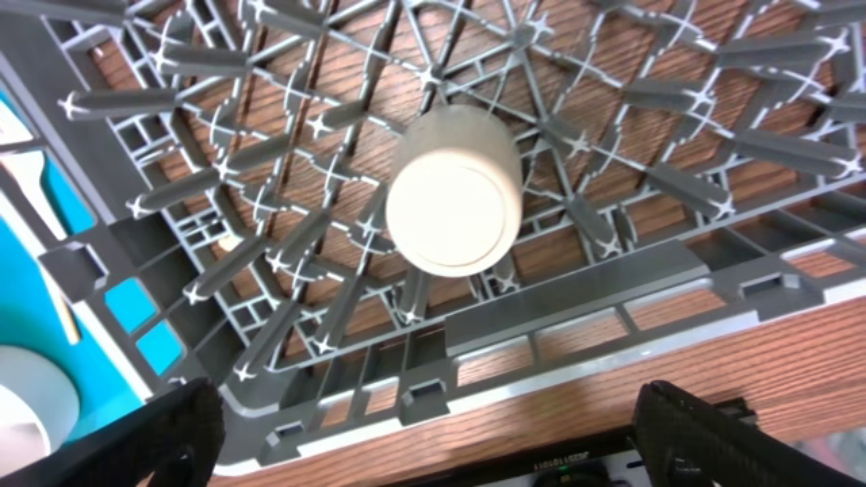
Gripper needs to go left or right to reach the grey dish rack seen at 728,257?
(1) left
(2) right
(2) right
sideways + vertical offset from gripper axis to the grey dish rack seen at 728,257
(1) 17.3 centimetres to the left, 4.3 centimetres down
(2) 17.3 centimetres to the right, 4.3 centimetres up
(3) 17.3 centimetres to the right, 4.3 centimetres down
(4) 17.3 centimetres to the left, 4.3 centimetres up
(3) 17.3 centimetres to the right, 4.3 centimetres down
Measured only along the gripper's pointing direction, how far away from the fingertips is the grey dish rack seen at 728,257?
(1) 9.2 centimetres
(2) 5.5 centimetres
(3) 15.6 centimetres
(3) 15.6 centimetres
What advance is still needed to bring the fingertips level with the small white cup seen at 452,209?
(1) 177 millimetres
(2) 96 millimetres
(2) 96 millimetres
